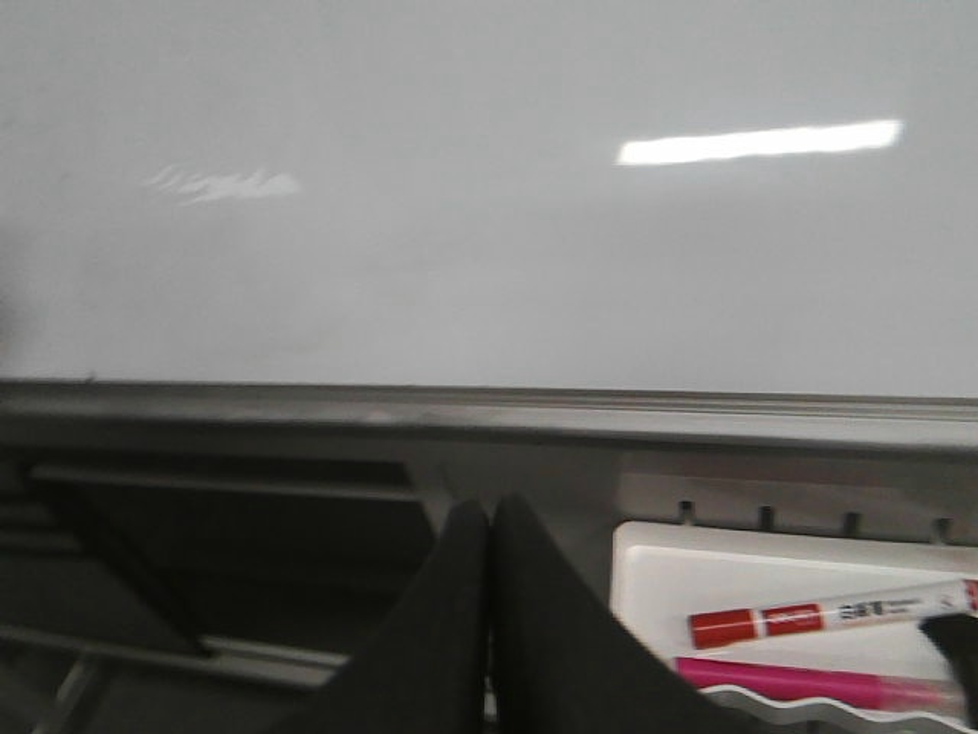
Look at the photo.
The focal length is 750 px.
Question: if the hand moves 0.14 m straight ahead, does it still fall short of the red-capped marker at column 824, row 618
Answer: Yes.

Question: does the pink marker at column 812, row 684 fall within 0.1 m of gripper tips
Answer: No.

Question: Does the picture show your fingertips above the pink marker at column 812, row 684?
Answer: Yes.

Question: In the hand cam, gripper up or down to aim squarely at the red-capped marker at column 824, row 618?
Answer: It has to go down to point at the red-capped marker at column 824, row 618.

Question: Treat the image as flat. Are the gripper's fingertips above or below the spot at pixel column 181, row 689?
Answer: The gripper's fingertips appear above the spot at pixel column 181, row 689 in the image.

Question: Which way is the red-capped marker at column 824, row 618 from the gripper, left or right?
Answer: Going by the photo, right.

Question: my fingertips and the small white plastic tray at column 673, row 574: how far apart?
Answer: I'd put it at 0.324 m.

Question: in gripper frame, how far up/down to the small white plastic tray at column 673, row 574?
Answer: The gripper's vertical error to the small white plastic tray at column 673, row 574, expressed in its own frame, is 0.189 m down.

